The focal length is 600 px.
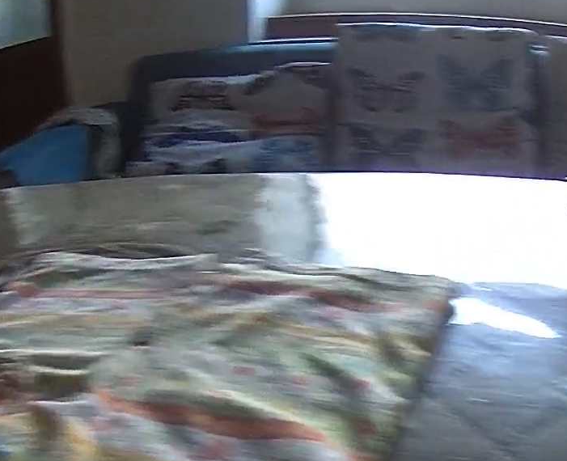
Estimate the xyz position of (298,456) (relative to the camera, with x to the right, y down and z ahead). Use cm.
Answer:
(0.5, 9.0, 23.1)

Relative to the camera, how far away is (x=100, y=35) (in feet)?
7.190

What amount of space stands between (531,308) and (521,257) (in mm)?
79

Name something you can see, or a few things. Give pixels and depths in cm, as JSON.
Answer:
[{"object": "garment", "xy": [126, 377], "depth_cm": 31.9}]

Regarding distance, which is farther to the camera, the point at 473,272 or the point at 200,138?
the point at 200,138

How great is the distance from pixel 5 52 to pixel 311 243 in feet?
8.777

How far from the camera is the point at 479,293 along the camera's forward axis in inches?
14.57

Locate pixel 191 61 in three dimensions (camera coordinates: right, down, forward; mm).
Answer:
(-333, -592, 2026)

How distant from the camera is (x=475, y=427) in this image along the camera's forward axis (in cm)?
25.3

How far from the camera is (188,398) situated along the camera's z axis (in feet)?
0.943

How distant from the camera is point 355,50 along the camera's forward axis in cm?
180.5

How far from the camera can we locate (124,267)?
18.14 inches

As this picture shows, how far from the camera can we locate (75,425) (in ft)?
0.898

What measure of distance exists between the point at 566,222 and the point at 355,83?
1403 millimetres

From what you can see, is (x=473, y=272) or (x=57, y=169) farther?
(x=57, y=169)

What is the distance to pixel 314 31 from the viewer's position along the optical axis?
7.243 feet

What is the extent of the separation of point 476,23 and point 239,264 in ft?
6.882

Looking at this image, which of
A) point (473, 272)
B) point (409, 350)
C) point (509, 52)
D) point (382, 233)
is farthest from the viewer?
point (509, 52)
